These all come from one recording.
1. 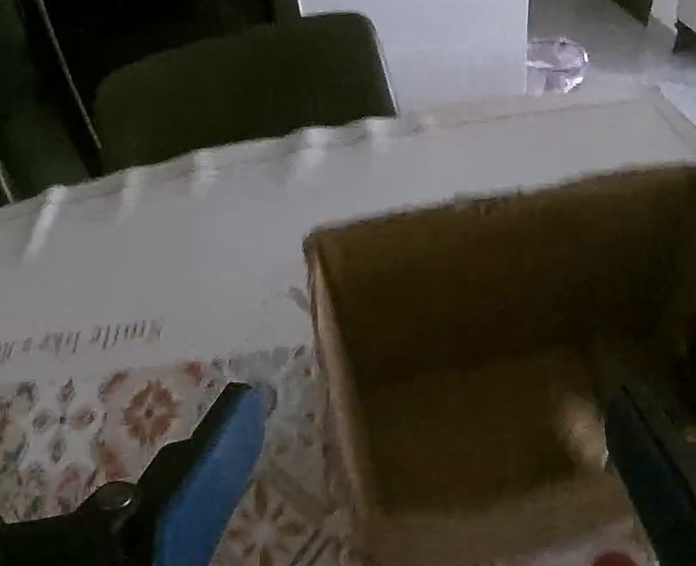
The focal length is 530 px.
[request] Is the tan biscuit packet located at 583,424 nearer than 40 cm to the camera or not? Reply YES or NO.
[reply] YES.
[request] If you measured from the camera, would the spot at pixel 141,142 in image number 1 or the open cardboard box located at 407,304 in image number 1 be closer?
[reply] The open cardboard box located at 407,304 in image number 1.
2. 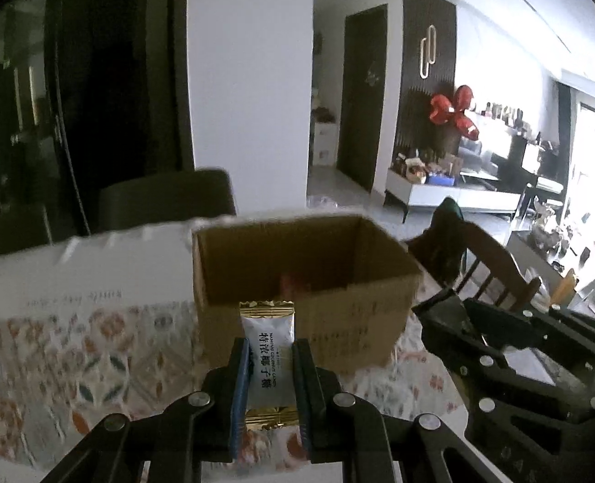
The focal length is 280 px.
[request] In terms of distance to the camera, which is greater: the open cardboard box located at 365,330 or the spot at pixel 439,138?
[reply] The spot at pixel 439,138.
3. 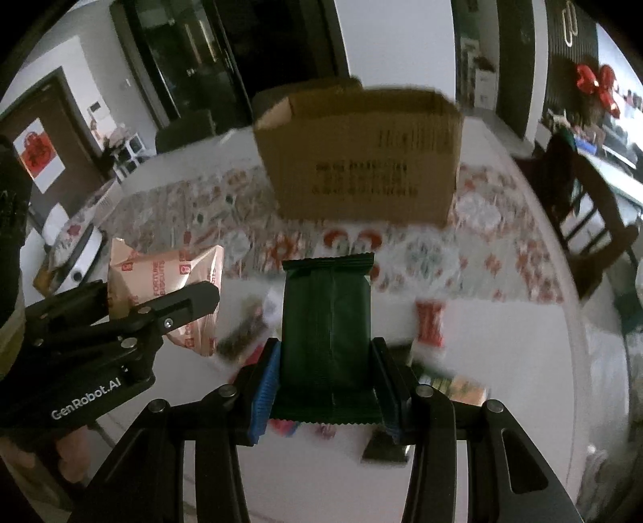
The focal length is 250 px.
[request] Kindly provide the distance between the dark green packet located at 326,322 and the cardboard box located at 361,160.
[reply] 20.3 cm.
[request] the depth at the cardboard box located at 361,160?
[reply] 24.9 cm.
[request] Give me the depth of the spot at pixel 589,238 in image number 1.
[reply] 28.0 cm.
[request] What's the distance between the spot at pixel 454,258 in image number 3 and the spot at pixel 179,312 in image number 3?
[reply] 28.7 cm.
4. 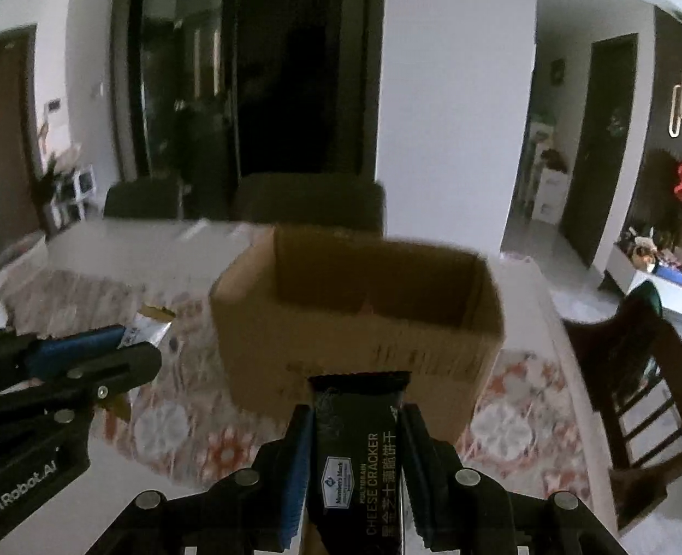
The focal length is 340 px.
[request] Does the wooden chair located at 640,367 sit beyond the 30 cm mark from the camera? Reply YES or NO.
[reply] YES.
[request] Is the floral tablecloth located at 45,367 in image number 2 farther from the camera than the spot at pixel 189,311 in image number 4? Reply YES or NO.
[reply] NO.
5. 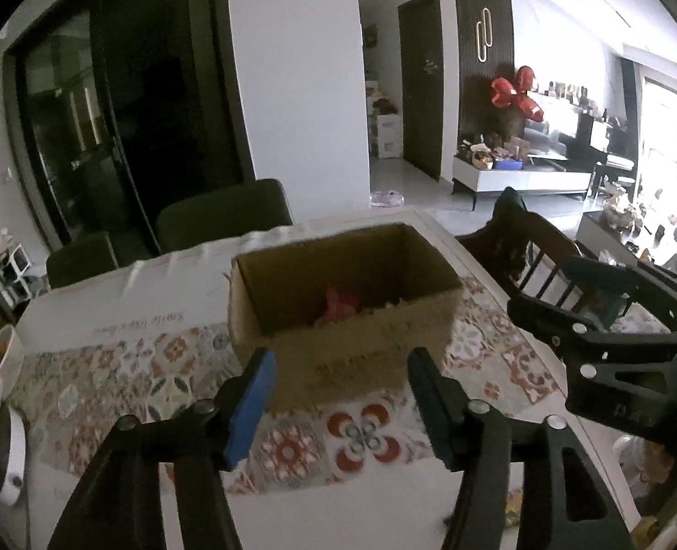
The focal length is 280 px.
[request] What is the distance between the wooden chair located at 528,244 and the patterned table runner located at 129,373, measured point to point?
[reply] 92.0 cm.
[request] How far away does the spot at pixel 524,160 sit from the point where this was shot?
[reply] 209.5 cm.
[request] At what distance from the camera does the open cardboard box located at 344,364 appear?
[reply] 28.1 cm.
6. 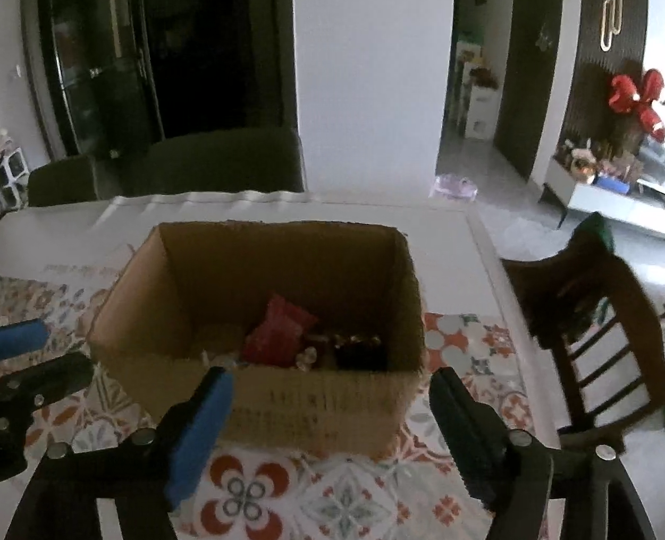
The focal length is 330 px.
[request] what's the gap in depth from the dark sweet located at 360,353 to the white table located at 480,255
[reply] 14.3 cm.
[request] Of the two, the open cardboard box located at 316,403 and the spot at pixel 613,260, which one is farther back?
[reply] The spot at pixel 613,260.
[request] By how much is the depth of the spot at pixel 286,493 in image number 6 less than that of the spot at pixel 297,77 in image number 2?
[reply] 100.3 cm.
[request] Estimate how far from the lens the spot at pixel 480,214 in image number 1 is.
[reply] 25.9 cm.
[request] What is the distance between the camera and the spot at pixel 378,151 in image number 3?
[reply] 23.5 cm.
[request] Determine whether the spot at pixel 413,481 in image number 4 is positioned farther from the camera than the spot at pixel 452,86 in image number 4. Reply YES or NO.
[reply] NO.
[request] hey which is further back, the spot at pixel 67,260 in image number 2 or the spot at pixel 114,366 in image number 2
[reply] The spot at pixel 67,260 in image number 2.
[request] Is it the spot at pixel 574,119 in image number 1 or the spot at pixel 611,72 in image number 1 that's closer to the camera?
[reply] The spot at pixel 574,119 in image number 1.
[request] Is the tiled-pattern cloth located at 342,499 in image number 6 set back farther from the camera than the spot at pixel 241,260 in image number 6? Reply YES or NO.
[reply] NO.
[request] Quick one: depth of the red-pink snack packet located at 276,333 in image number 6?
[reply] 32.1 cm.
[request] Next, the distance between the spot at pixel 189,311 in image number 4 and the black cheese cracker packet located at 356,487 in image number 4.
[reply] 46.8 cm.
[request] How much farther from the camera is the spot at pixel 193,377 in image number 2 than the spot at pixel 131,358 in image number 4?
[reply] 20.2 cm.
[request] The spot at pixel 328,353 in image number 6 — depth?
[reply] 34.3 cm.
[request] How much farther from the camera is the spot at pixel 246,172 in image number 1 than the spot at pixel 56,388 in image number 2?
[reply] 31.8 cm.
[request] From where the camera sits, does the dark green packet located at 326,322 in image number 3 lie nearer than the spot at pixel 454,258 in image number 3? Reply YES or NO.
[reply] YES.
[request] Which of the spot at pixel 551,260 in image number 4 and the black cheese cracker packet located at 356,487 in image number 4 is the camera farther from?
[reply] The spot at pixel 551,260 in image number 4.
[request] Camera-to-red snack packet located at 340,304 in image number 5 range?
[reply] 39.5 cm.
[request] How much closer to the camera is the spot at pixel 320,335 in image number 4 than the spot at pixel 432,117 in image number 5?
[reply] 225.1 cm.
